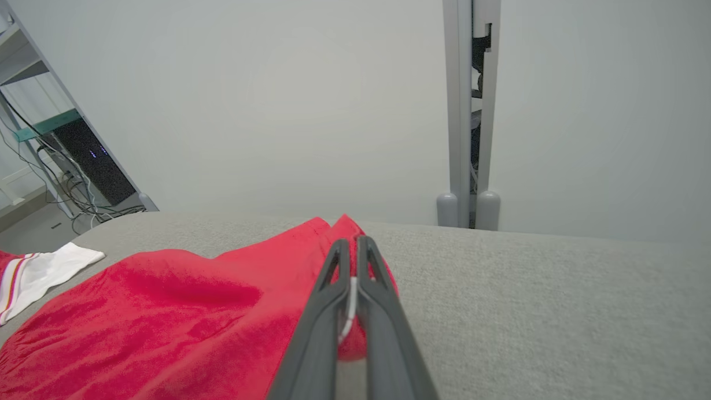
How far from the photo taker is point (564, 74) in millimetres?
345

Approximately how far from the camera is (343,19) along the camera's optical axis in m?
0.40

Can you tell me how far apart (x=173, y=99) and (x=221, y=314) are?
56.7 centimetres

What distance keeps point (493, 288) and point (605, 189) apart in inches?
12.00

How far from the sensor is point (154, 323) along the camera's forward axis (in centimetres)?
22.4

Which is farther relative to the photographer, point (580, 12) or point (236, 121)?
point (236, 121)

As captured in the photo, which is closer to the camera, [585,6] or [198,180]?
[585,6]

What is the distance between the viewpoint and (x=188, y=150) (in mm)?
684

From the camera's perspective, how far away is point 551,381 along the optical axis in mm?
173

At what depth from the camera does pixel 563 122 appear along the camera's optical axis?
377 mm

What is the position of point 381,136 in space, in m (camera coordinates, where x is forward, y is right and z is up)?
(0.484, 0.044, 0.107)

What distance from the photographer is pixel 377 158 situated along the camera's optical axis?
0.51 meters

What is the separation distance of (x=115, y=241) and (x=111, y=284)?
20.4 cm

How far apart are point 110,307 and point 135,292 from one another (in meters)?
0.02

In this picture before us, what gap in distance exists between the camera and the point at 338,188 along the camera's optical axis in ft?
1.91

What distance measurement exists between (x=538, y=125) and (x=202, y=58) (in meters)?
0.57

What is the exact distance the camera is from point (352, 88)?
1.481 feet

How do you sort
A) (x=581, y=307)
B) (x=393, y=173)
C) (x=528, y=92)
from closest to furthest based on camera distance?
1. (x=581, y=307)
2. (x=528, y=92)
3. (x=393, y=173)

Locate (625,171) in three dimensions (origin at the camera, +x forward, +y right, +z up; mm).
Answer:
(381, 362, 38)

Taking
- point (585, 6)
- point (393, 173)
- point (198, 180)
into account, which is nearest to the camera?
point (585, 6)

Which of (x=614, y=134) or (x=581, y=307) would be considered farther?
(x=614, y=134)

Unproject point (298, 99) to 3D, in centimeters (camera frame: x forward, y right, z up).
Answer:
(49.6, -10.1, 17.7)

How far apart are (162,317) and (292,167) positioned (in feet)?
1.32
